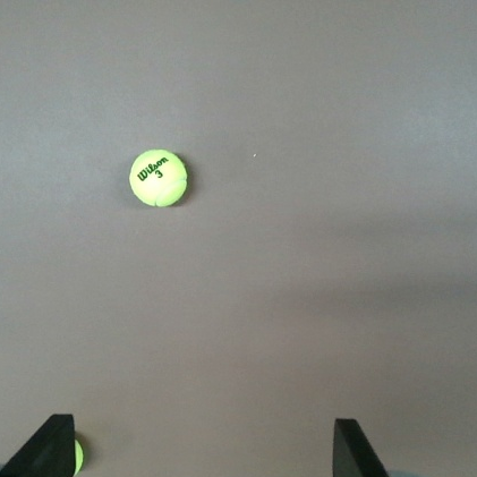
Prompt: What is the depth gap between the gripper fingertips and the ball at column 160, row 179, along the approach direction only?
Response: 36.8 cm

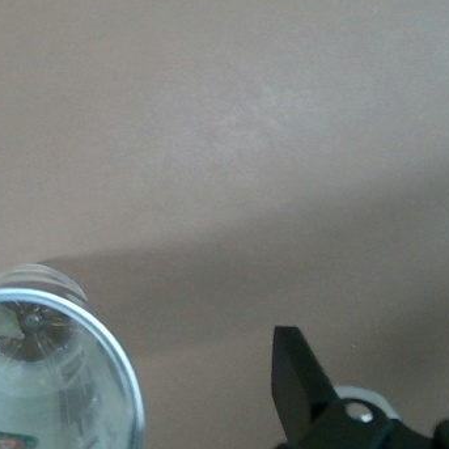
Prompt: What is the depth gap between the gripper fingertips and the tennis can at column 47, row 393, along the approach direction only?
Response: 6.5 cm

